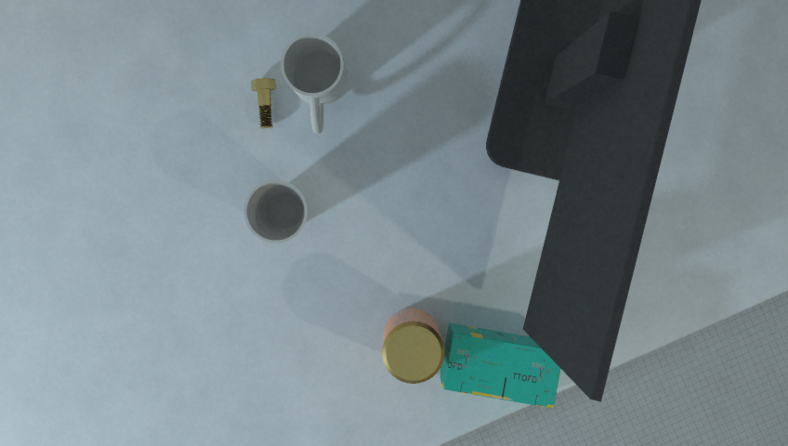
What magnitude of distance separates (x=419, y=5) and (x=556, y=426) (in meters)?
0.995

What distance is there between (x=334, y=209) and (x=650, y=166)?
1.630 ft

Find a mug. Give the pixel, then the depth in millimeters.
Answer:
[315, 72], 1077 millimeters

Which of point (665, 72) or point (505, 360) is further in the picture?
point (505, 360)

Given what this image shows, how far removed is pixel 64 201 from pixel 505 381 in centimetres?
55.2

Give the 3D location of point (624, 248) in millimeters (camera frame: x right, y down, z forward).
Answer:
(167, 19, 670)

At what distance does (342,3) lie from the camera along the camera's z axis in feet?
3.539

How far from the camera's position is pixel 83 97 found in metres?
1.082

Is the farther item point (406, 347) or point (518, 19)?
point (518, 19)

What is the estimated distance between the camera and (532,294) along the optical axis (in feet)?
3.282

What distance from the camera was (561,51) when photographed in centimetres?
107.1

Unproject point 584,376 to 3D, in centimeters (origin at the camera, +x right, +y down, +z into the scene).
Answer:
(14.4, 11.6, 69.5)

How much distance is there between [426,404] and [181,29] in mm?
526

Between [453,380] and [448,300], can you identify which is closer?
[453,380]

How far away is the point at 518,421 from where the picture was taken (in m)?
1.780

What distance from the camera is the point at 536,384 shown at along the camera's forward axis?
3.323 feet

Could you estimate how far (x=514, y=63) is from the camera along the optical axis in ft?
3.514

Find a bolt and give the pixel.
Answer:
(264,99)

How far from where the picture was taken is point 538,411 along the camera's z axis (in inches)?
70.05
